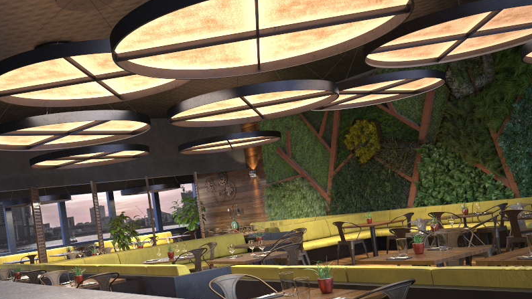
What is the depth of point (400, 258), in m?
5.787
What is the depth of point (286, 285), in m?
4.339
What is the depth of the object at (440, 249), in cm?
612.3
